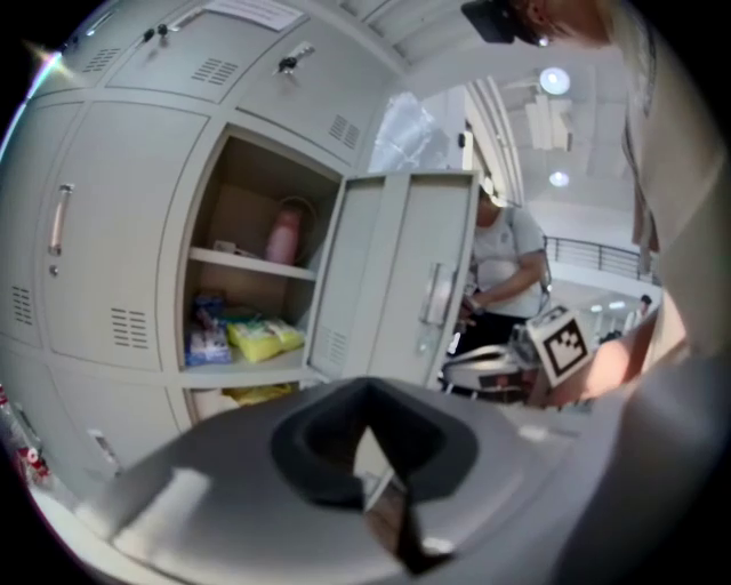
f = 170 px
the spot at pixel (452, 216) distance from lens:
23.2 centimeters
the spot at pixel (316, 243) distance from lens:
47.2 centimeters
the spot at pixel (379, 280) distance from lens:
27.3 centimeters
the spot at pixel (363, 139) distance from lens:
32.2 centimeters
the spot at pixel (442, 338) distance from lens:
23.1 centimeters
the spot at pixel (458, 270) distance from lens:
22.7 centimeters
